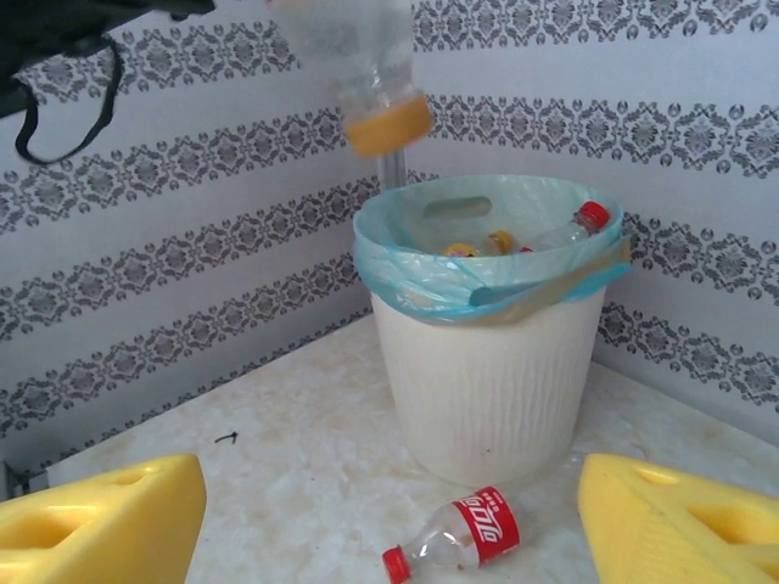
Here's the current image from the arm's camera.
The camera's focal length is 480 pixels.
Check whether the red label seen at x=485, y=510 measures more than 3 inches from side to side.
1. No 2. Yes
1
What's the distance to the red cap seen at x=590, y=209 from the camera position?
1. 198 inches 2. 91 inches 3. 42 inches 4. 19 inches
4
